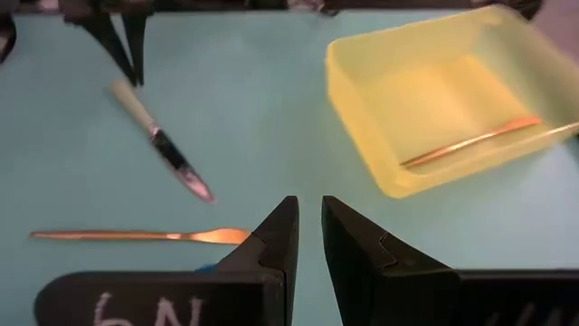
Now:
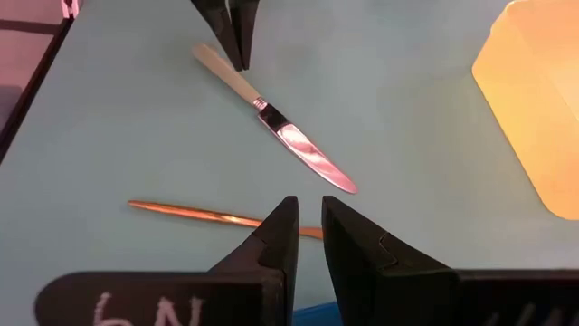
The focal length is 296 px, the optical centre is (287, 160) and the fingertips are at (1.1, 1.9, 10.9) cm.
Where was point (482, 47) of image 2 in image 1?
[329, 78]
